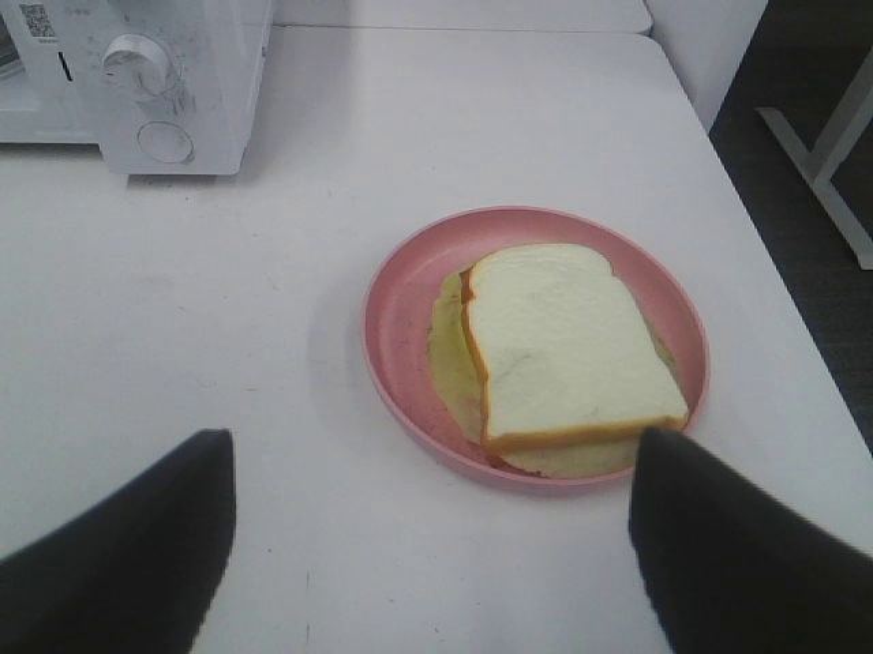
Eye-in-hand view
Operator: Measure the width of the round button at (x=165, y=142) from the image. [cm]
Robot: 3.6
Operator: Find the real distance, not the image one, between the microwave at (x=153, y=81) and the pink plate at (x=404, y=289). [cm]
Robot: 20.2
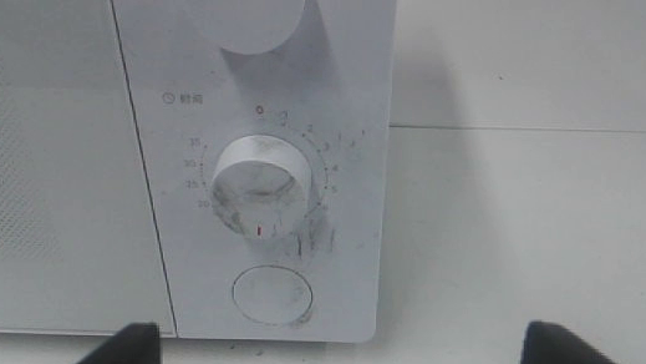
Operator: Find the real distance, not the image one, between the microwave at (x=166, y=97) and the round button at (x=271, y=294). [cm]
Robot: 10.0
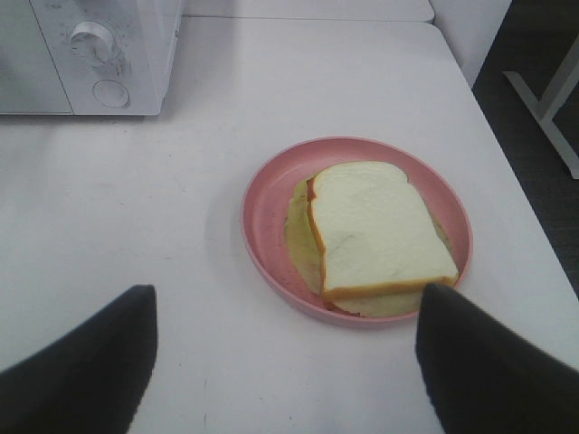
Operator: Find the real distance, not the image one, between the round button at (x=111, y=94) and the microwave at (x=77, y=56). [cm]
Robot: 5.0
